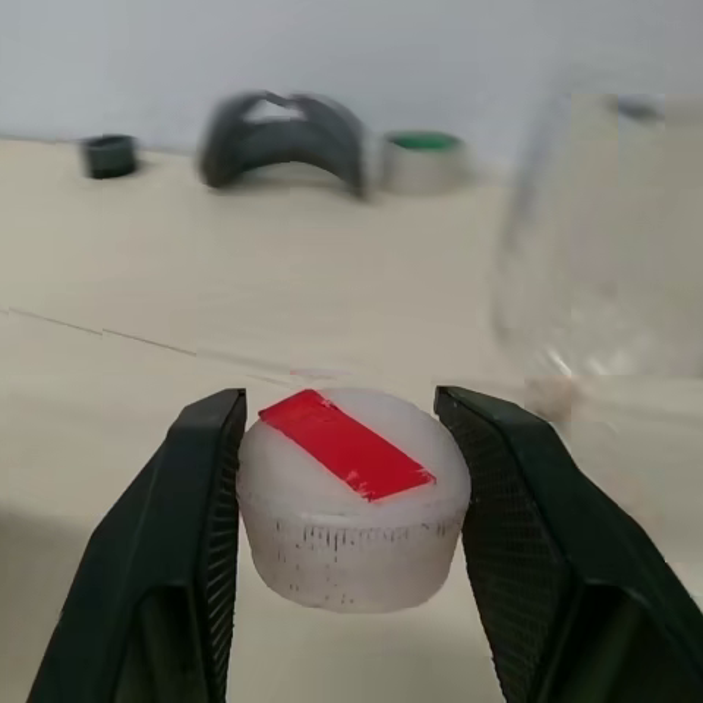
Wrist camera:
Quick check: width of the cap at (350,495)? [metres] 0.031 m.
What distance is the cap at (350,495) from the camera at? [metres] 0.074 m.
